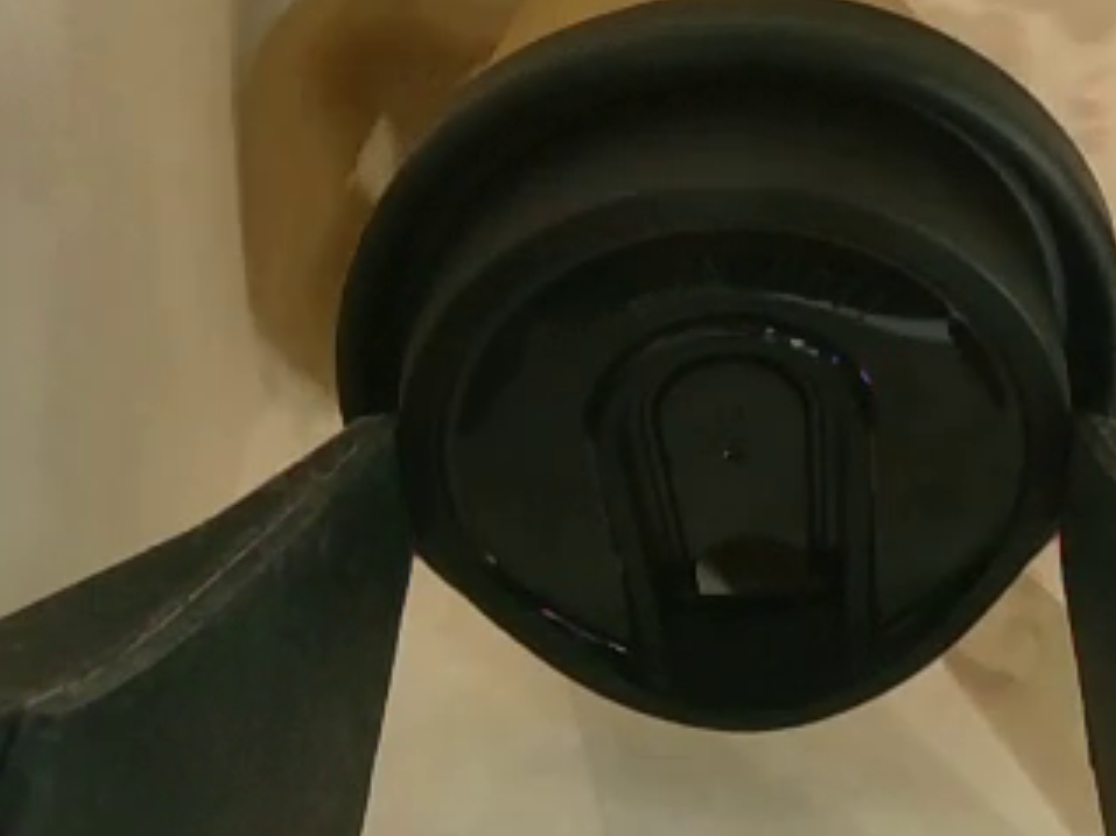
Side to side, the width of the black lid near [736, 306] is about 0.08 meters.
